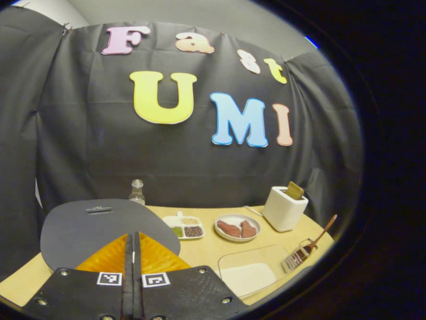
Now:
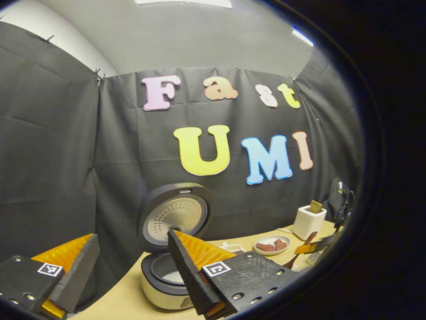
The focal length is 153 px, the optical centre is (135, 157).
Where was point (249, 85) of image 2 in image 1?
[231, 48]
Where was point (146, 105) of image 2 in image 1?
[105, 50]
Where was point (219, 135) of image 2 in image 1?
[184, 83]
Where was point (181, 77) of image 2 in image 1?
[151, 28]
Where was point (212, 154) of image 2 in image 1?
[172, 101]
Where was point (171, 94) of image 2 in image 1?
[135, 41]
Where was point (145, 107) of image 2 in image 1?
[103, 51]
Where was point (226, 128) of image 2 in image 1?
[193, 78]
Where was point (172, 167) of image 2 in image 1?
[123, 110]
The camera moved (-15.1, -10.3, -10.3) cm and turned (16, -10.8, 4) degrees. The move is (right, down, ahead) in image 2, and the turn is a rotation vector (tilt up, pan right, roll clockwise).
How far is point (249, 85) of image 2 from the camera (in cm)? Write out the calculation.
Match in image 1: (231, 48)
Lens distortion: too large to triangulate
Depth ≈ 81.6 cm
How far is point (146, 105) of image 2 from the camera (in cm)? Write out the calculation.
Match in image 1: (105, 50)
Lens distortion: too large to triangulate
Depth ≈ 101.2 cm
